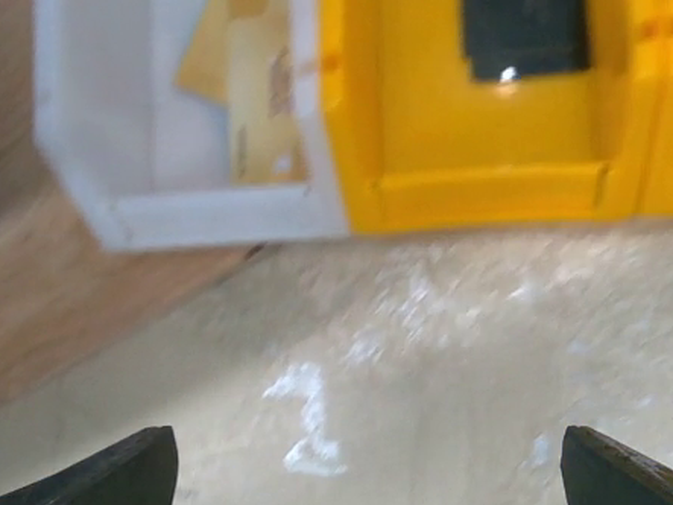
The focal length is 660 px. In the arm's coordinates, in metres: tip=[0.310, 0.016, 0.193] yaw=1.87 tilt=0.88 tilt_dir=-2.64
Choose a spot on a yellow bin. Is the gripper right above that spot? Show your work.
Yellow bin: at (404, 117)
Where the gripper would land: (459, 401)
Error right in the picture ≈ -0.023 m
Error up in the picture ≈ 0.137 m
Picture right, in the arm's axes = (cos(yaw), sin(yaw)) = (cos(1.87), sin(1.87)) = (-0.295, 0.956)
Picture up, in the arm's axes = (-sin(yaw), cos(yaw)) = (-0.956, -0.295)
Move = error right × picture right + error up × picture up = -0.023 × (-0.295, 0.956) + 0.137 × (-0.956, -0.295) = (-0.124, -0.062) m
New position = tip + move = (0.310, 0.016) + (-0.124, -0.062) = (0.186, -0.046) m
Length of the move = √((-0.124)² + (-0.062)²) = 0.139 m
Lined up (within 0.02 m)? 0.139 ≥ 0.02, so no
